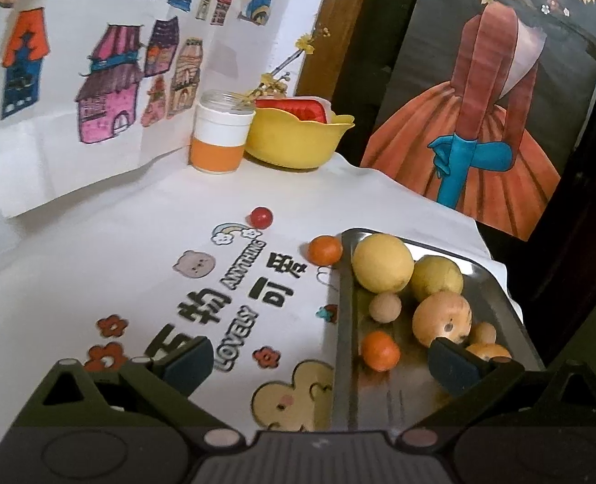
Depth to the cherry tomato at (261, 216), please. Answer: roughly 35 centimetres
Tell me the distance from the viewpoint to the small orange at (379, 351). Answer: roughly 21 centimetres
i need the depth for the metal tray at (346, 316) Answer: roughly 25 centimetres
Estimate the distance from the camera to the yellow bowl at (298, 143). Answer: roughly 49 centimetres
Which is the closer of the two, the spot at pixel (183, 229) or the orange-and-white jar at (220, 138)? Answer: the spot at pixel (183, 229)
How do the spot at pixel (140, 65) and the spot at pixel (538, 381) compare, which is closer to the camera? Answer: the spot at pixel (538, 381)
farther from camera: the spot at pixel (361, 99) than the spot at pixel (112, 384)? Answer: yes
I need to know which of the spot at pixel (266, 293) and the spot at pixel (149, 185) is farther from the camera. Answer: the spot at pixel (149, 185)
